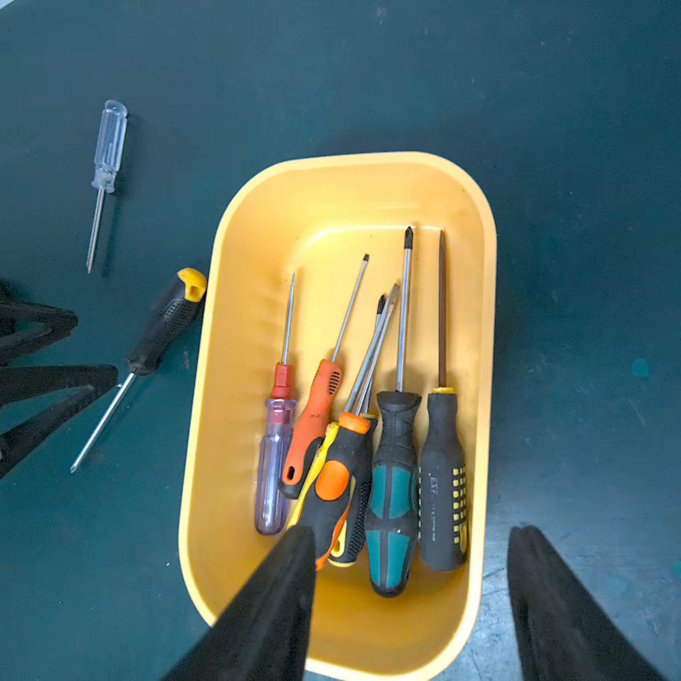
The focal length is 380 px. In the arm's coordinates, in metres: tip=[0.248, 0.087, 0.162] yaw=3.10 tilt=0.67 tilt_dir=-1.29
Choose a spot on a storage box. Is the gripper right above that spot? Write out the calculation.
Storage box: pixel (336, 162)
Going straight down, the gripper lands at: (460, 469)
Error right in the image ~ -0.066 m
Error up in the image ~ 0.166 m
Image right, in the arm's axes = (cos(yaw), sin(yaw)) = (cos(3.10), sin(3.10)) = (-0.999, 0.042)
Image up, in the arm's axes = (-sin(yaw), cos(yaw)) = (-0.042, -0.999)
Move = error right * image right + error up * image up = -0.066 * (-0.999, 0.042) + 0.166 * (-0.042, -0.999) = (0.059, -0.169) m
Goal = tip + move = (0.248, 0.087) + (0.059, -0.169) = (0.307, -0.082) m
Distance to move = sqrt(0.059**2 + (-0.169)**2) = 0.179 m
Lined up (within 0.02 m)? 0.179 >= 0.02, so no
